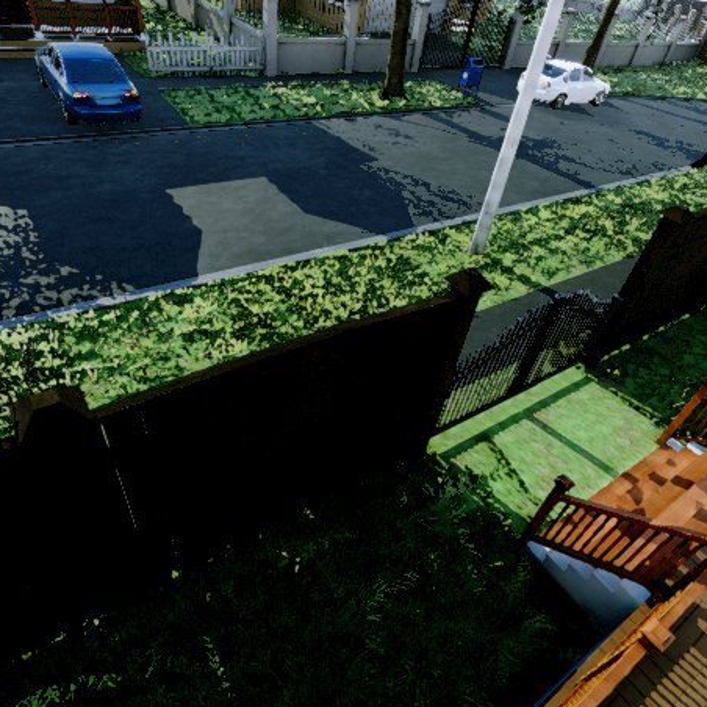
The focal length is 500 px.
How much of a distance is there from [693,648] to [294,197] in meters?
10.4

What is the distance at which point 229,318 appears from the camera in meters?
7.82

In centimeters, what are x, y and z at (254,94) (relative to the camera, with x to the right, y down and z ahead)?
(-321, -836, 1659)

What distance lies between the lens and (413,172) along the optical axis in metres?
13.5

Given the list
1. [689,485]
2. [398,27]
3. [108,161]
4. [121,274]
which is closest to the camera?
[689,485]

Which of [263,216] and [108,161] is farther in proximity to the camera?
[108,161]

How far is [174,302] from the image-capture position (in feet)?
26.4

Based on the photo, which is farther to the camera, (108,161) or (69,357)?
(108,161)

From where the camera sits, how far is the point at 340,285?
8946 mm

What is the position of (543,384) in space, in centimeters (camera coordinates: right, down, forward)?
(286, 47, 747)

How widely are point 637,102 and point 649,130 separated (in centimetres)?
475

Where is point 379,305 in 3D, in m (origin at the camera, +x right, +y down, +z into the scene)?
(0.44, -0.80, 8.58)

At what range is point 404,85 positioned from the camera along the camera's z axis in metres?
19.9

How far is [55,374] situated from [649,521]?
22.5 feet

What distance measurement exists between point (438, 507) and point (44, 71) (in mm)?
15120

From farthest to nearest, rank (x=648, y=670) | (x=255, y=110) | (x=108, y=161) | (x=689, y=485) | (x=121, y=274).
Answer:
(x=255, y=110)
(x=108, y=161)
(x=121, y=274)
(x=689, y=485)
(x=648, y=670)

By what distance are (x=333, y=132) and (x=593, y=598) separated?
14046 mm

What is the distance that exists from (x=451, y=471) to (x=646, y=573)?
2.33 metres

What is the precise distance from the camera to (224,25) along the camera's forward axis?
19.9 m

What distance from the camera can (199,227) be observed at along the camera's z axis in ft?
32.7

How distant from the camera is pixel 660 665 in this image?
3791 mm

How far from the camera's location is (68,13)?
16.4m

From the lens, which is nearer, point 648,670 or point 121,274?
point 648,670
